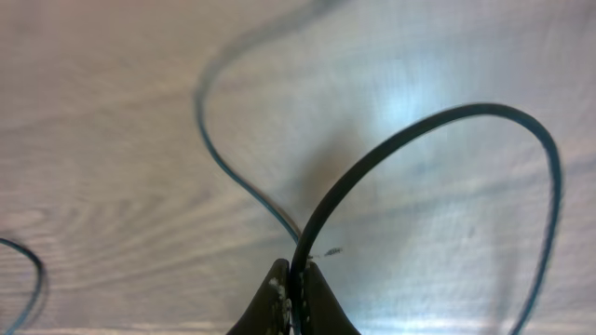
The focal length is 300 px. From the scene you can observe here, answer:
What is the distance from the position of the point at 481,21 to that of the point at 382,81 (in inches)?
3.23

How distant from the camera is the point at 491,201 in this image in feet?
0.74

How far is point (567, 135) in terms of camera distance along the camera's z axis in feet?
0.70

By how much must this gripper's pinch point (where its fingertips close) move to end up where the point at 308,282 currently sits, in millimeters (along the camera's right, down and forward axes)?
(3, -5, -20)

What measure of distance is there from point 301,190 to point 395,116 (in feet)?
0.31

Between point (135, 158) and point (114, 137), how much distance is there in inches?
1.18

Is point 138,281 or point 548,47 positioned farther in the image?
point 138,281

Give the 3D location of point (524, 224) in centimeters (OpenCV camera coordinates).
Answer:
(16.8, 4.2, 22.3)

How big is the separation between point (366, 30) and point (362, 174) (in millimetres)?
114

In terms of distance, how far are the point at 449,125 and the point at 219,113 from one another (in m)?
0.19

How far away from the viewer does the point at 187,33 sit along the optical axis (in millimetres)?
263

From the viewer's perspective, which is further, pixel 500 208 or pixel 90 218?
pixel 90 218

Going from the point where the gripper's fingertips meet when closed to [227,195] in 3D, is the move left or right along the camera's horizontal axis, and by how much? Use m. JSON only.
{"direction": "left", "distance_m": 0.062}

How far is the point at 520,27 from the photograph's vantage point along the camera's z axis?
217 millimetres

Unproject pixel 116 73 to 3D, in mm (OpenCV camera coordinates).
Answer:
(-169, -88, 278)

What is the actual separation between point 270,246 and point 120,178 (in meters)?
0.16

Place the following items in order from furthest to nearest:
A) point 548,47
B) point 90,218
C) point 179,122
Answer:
point 90,218
point 179,122
point 548,47

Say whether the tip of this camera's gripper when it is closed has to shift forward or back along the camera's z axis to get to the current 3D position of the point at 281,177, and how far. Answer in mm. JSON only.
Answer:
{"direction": "forward", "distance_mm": 160}

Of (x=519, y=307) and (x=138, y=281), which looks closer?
(x=519, y=307)

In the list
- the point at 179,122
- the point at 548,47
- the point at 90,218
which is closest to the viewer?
the point at 548,47

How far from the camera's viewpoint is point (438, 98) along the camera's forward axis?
0.23 meters

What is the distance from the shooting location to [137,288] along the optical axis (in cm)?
28.7

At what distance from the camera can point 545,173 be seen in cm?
21.9

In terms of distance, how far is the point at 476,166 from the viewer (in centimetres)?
22.7

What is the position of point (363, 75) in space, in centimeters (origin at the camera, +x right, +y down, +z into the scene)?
(5.1, -7.3, 23.8)

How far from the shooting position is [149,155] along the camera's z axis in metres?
0.28

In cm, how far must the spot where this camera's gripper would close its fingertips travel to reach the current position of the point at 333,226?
15.7
